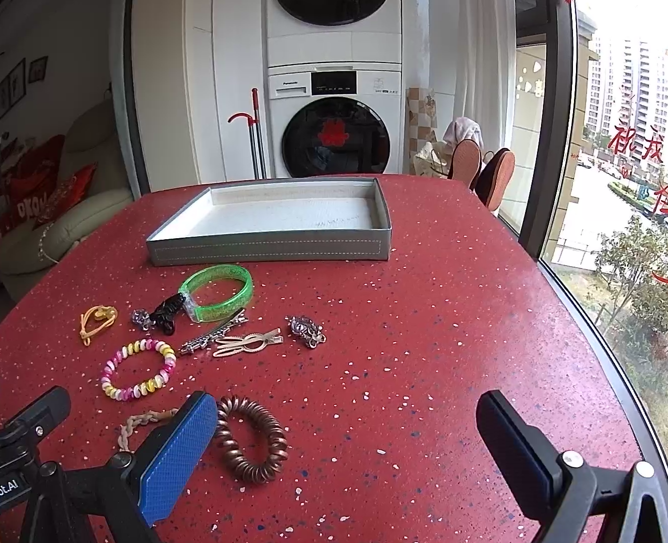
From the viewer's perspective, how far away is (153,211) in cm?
54.4

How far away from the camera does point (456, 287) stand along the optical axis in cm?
28.3

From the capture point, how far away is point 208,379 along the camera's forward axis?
0.199 metres

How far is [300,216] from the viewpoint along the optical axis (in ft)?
1.406

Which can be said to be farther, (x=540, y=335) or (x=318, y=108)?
(x=318, y=108)

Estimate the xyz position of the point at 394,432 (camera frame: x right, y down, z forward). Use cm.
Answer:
(3.5, 9.4, 16.1)

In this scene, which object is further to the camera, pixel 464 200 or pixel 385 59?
pixel 385 59

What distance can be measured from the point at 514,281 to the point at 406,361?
171 mm

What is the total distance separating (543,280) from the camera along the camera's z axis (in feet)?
0.945

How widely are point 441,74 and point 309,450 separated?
5.110ft

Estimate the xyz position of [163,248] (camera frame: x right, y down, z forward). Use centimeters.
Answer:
(-20.2, -3.1, 32.7)

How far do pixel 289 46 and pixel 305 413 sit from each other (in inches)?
56.41

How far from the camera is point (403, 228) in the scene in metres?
0.399

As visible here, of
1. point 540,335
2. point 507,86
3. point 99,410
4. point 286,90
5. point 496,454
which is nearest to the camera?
point 496,454

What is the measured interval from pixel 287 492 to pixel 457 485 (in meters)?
0.093

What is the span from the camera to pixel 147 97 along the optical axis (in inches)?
37.39

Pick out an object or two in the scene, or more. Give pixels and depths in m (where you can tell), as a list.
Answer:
- large window (653, 164)
- small metal charm (305, 330): 0.232 m
- red speckled table (403, 365): 0.205 m
- brown spiral hair tie (250, 441)

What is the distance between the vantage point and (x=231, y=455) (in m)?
0.142
